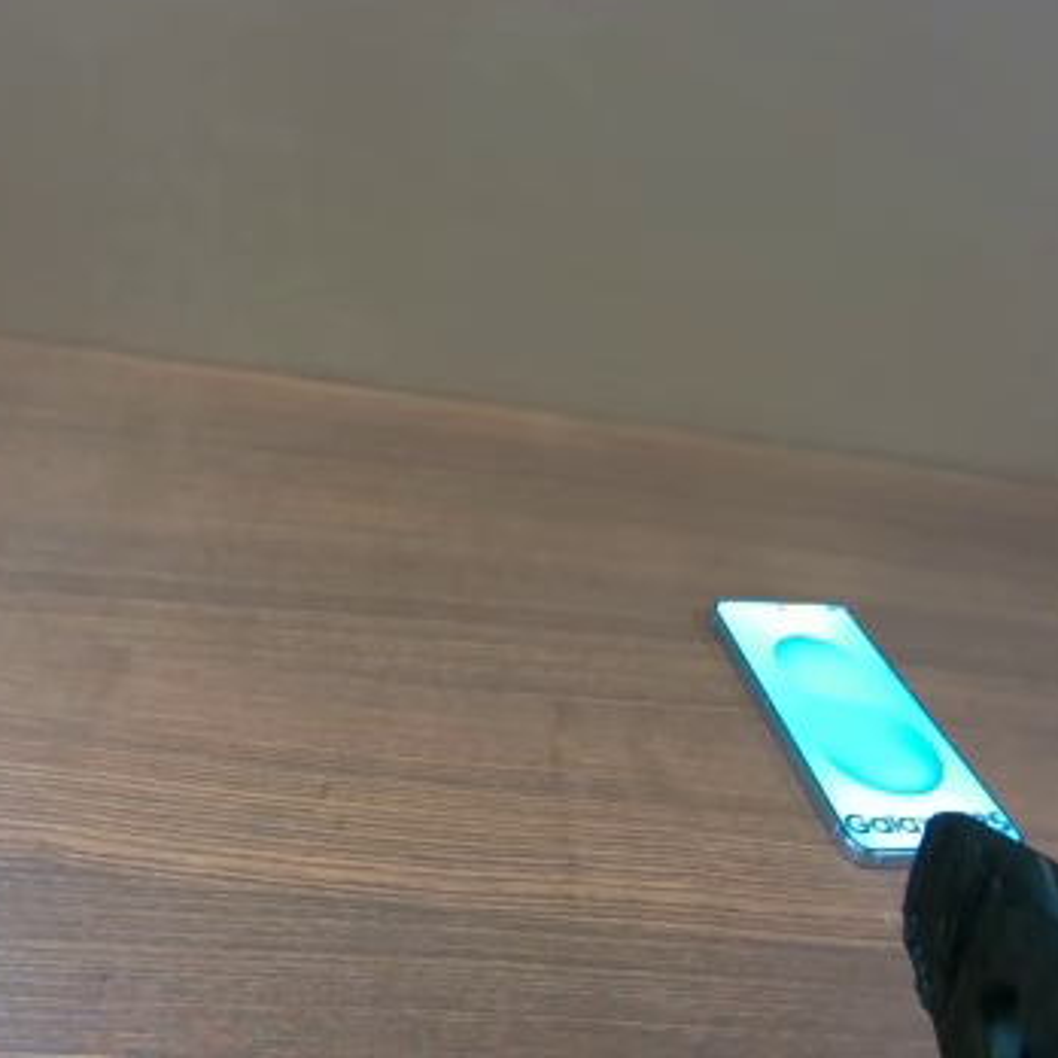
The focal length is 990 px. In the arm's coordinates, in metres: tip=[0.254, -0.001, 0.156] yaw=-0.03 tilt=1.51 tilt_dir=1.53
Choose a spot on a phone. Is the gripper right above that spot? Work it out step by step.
Phone: at (883, 767)
Spot straight below the gripper: below the picture
Gap right in the picture: about 0.193 m
Gap up in the picture: about 0.211 m
Picture right, in the arm's axes = (cos(yaw), sin(yaw)) = (cos(-0.03), sin(-0.03)) = (1.000, -0.030)
Picture up, in the arm's axes = (-sin(yaw), cos(yaw)) = (0.030, 1.000)
Move = gap right * picture right + gap up * picture up = 0.193 * (1.000, -0.030) + 0.211 * (0.030, 1.000) = (0.199, 0.205) m
Goal = tip + move = (0.254, -0.001) + (0.199, 0.205) = (0.453, 0.204) m
Distance to move = sqrt(0.199^2 + 0.205^2) = 0.286 m
Lined up (within 0.02 m)? 0.286 >= 0.02, so no
